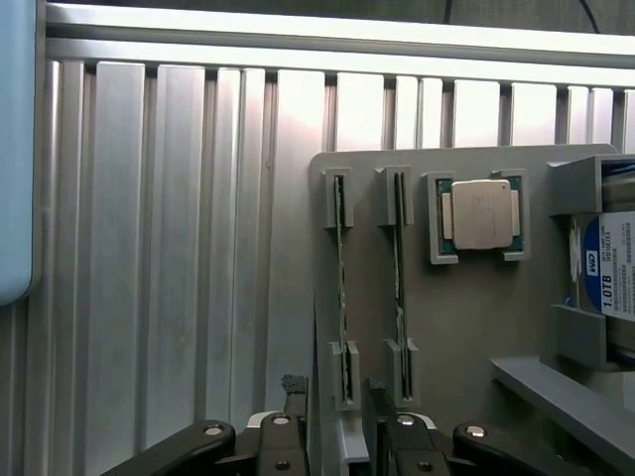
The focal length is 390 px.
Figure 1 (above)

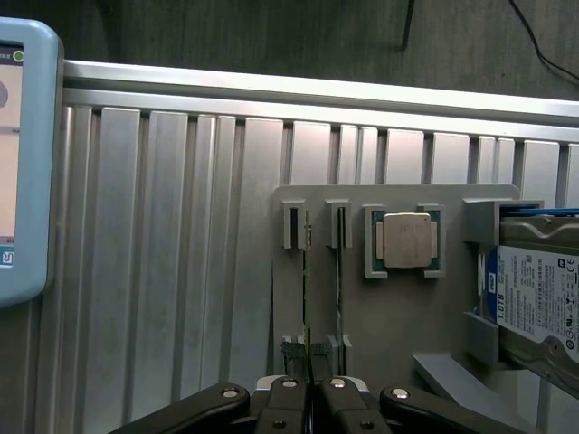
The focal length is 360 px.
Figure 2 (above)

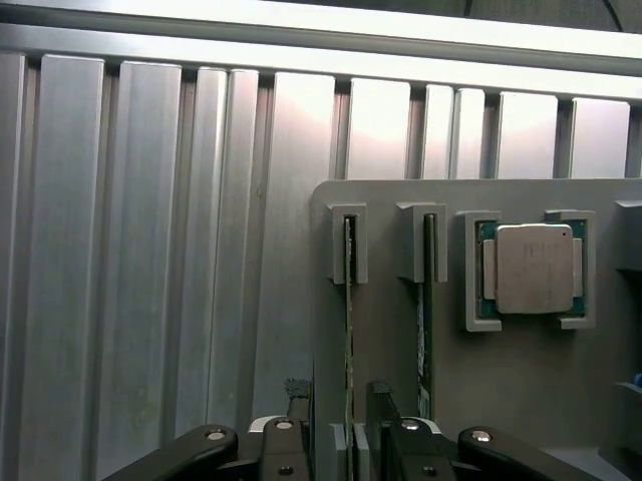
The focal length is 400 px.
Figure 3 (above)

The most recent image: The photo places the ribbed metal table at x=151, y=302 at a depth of 206 millimetres.
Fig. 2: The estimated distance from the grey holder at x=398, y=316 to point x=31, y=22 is 363 millimetres.
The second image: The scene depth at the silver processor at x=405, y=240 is 278 millimetres.
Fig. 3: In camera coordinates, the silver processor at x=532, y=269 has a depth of 188 millimetres.
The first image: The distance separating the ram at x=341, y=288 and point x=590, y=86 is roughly 223 millimetres.
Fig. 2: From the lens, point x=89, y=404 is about 296 millimetres away.
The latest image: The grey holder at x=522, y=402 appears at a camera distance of 203 millimetres.
